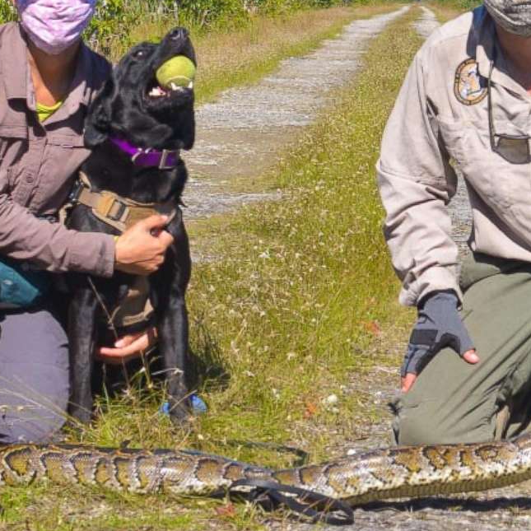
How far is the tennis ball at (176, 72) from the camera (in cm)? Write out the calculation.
Endpoints: (156, 72), (196, 72)
Real size ≈ 13.4 cm
Size in pixels = 196 - 156 = 40 px
Focal length ≈ 1210 px
Distance from the camera = focal length × real size / size in pixels = 1210 × 13.4 / 40 = 405.4 cm
